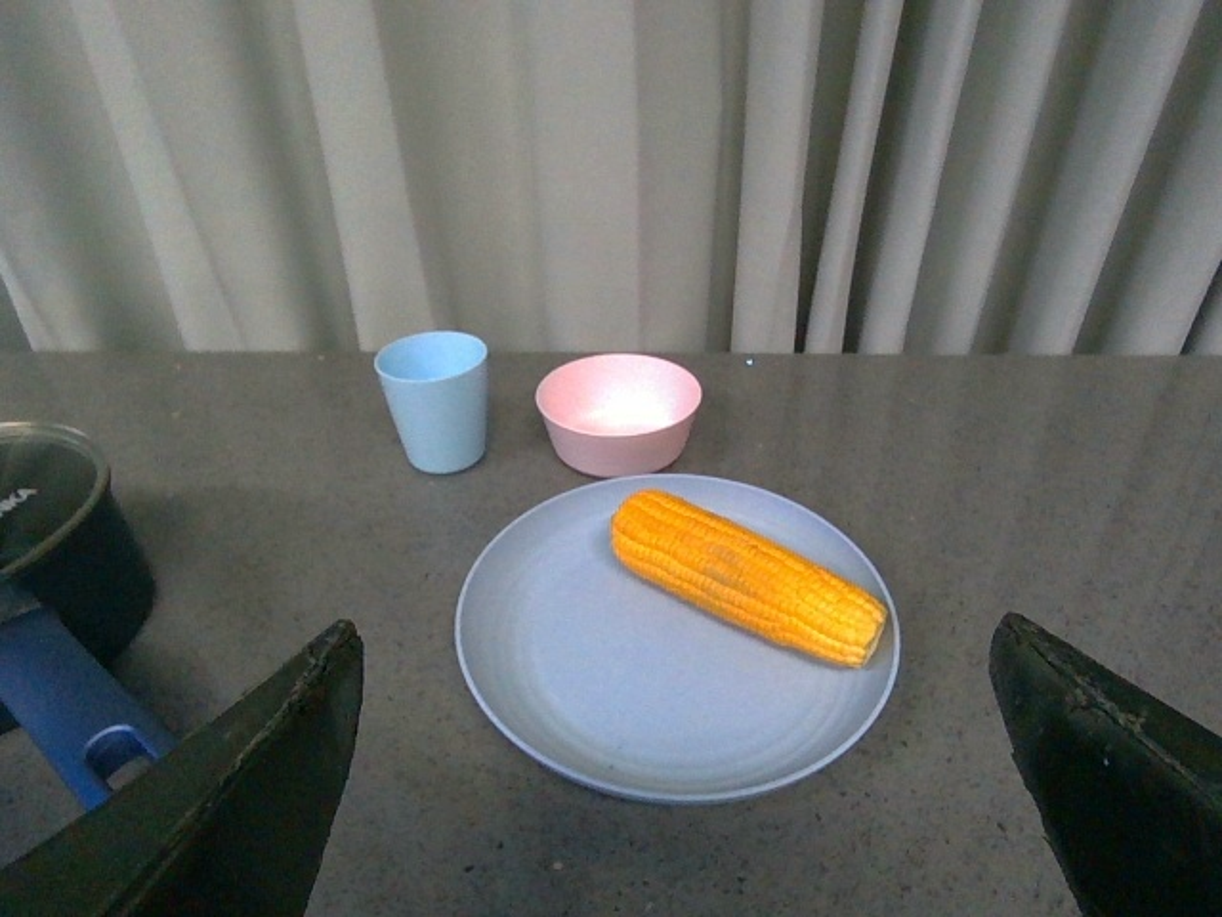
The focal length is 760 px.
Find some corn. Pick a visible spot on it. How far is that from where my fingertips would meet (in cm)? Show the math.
Where the fingertips would meet: at (671, 638), depth ≈ 10.0 cm
Corn: at (749, 575), depth ≈ 38.8 cm
Ahead = object depth - fingertip depth = 38.8 - 10.0 = 28.8 cm
Right of the fingertips ≈ 6.2 cm
Down from the fingertips ≈ 3.3 cm
Total distance = √(ahead² + right² + down²) = √(28.8² + 6.2² + 3.3²) = 29.6 cm
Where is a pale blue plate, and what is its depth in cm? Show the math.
Position in the image: (575, 677)
Edge pixels: (455, 639), (905, 639)
Size in pixels = 905 - 455 = 450 px
True size ≈ 22.4 cm
Depth = focal length · true size / size in pixels = 760 · 22.4 / 450 = 37.8 cm
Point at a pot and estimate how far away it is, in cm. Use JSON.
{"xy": [62, 545], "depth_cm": 36.6}
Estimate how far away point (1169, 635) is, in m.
0.414
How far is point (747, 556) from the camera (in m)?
0.393
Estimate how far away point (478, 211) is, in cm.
67.2
